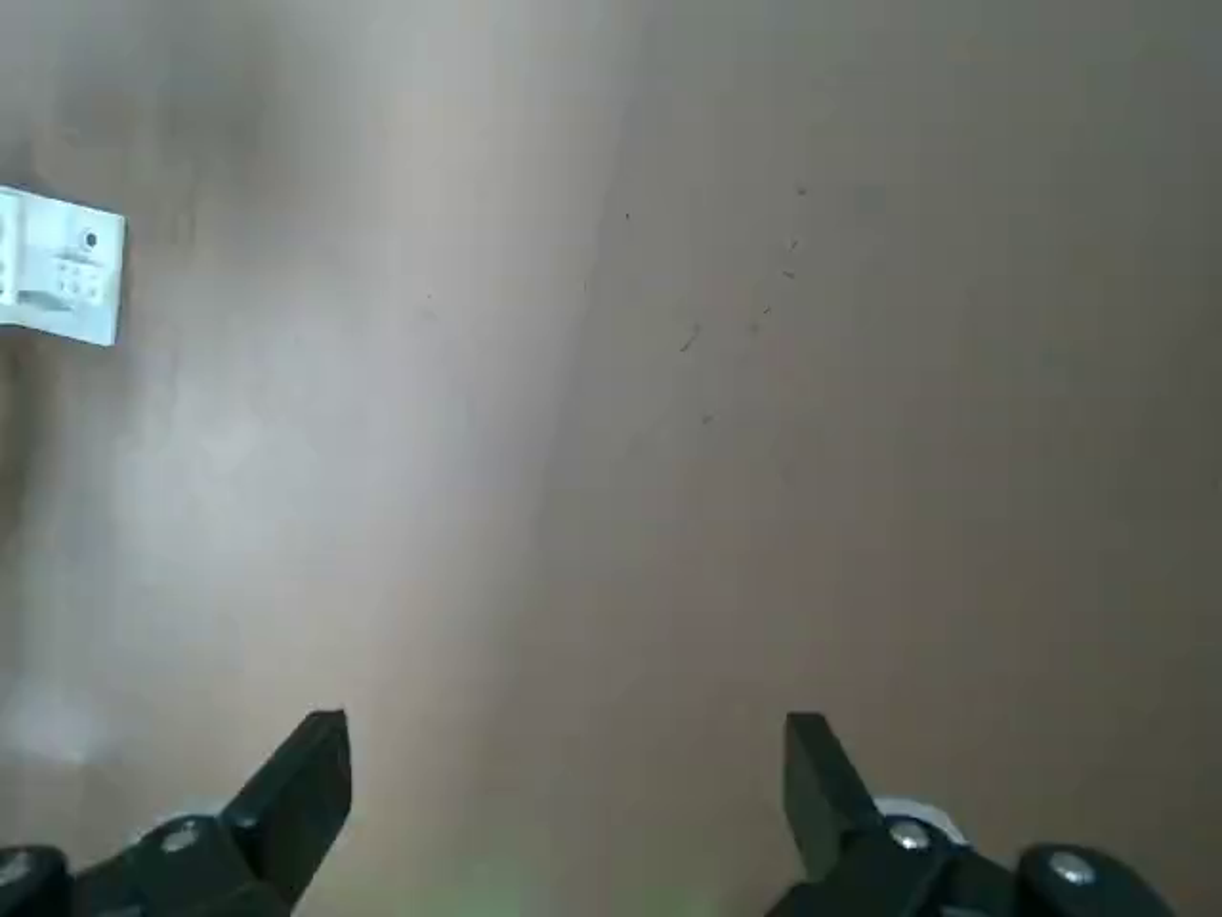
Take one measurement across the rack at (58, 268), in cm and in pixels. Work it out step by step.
Actual size ≈ 9.9 cm
Edge pixels: (56, 335), (63, 201)
Apparent size = sqrt((63 - 56)^2 + (335 - 201)^2) = 134 px
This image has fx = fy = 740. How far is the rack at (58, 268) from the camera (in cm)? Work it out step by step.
Depth = focal length * actual size / apparent size = 740 * 9.9 / 134 = 54.7 cm
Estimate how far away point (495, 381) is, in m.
0.556
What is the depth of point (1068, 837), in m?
0.591
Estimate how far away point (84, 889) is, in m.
0.094
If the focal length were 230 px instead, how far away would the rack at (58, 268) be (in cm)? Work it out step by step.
Depth = focal length * actual size / apparent size = 230 * 9.9 / 134 = 17.0 cm
